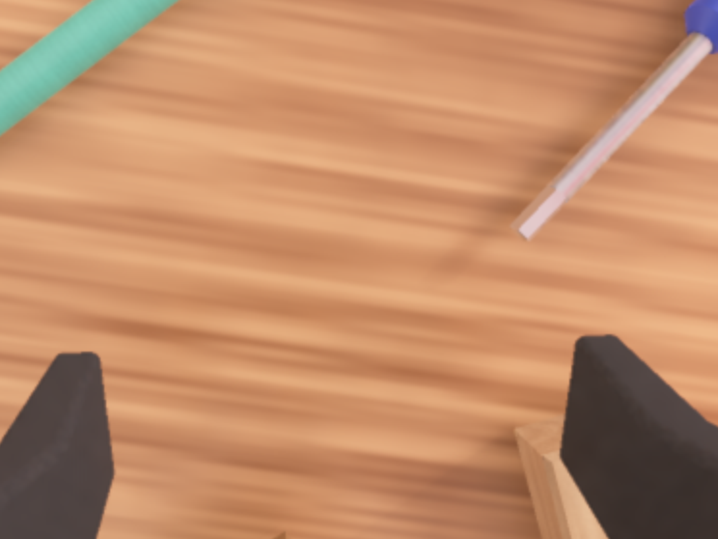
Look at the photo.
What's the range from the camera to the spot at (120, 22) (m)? 0.132 m
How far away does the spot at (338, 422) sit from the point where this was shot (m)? 0.151 m
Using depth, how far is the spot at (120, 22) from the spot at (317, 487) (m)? 0.092 m
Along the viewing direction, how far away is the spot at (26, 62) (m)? 0.131 m
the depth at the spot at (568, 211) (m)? 0.153 m
